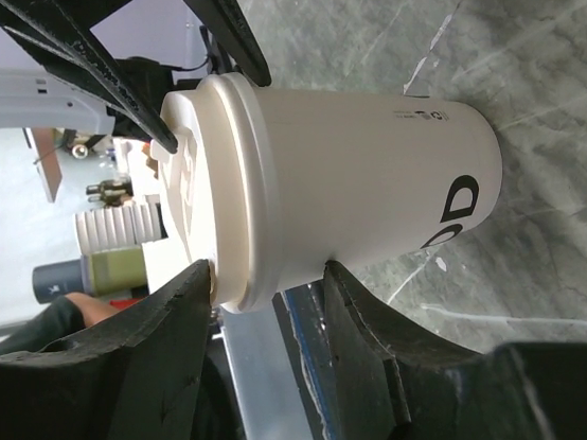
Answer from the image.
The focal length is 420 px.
[request] hey which is further back, the spot at (15, 28) or the spot at (95, 269)
[reply] spot at (95, 269)
[request] Along the viewing direction, how far away is the spot at (341, 66), in cm? Number only.
[reply] 27.5
[request] In three-dimensional space, how far apart are the spot at (341, 66) and the spot at (15, 28), in cm? Number only.
[reply] 18.6
[request] Please report the distance between the lens and the spot at (495, 328). (in cm) Number only.
[reply] 18.5
[request] I want the one farther from the camera, the spot at (330, 211) or the spot at (54, 295).
[reply] spot at (54, 295)
[request] need distance the spot at (495, 328) to the spot at (28, 245)
(in cm) Number only.
[reply] 299.3
